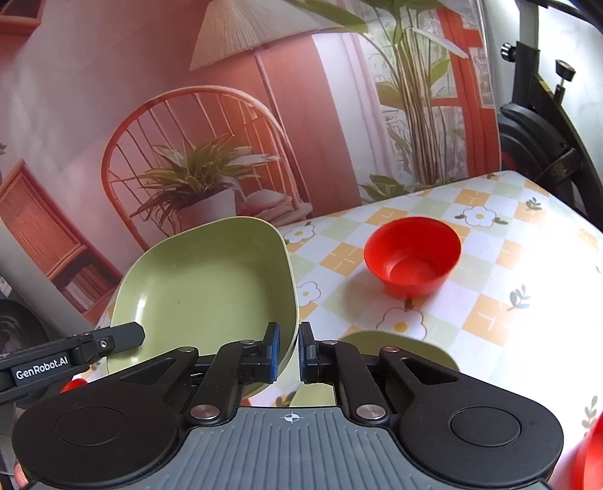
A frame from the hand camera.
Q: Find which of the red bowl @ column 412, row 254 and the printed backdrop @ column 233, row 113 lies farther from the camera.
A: It's the printed backdrop.
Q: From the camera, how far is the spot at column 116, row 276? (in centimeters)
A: 69.0 cm, roughly.
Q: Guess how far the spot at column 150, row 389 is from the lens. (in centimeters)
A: Approximately 6.1 cm.
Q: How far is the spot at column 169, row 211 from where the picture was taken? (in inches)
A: Roughly 23.6 in from the viewpoint.
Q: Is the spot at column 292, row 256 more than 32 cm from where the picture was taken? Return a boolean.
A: true
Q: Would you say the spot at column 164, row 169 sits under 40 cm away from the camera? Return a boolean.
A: false
